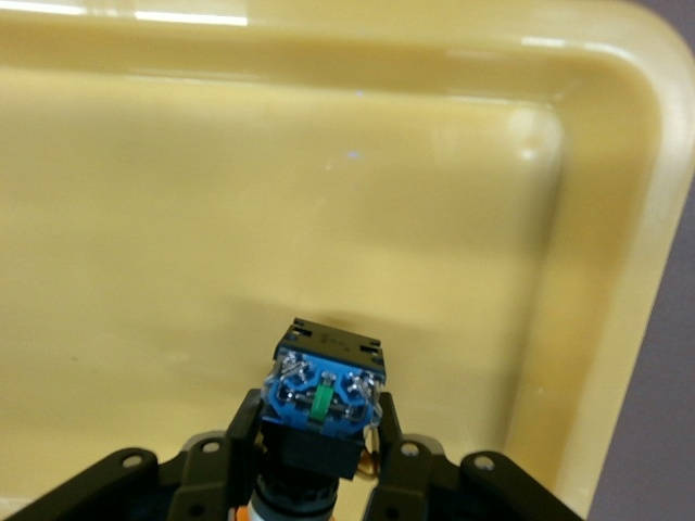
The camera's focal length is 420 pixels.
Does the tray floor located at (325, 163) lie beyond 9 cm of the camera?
Yes.

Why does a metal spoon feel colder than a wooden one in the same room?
Metal conducts heat away from your hand faster than wood does.

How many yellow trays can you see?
Just one.

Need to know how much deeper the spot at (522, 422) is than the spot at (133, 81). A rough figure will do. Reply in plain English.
My estimate is 3 cm.

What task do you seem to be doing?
I seem to be holding a small blue and black part over a yellow tray, either picking it up or putting it down.

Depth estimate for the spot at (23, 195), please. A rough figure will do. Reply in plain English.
16 cm.

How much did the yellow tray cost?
I can't tell its price from the photo.

